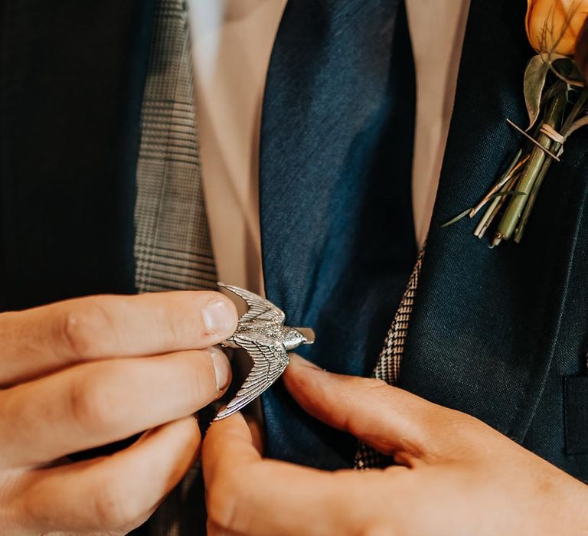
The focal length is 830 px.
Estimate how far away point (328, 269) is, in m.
0.33
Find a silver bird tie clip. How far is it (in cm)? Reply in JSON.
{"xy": [262, 347], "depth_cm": 29.3}
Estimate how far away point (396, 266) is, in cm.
33.7
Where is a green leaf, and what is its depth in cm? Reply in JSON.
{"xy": [534, 86], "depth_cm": 28.3}
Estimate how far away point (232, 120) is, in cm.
35.3
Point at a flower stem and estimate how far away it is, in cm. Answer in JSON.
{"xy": [530, 173], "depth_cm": 28.9}
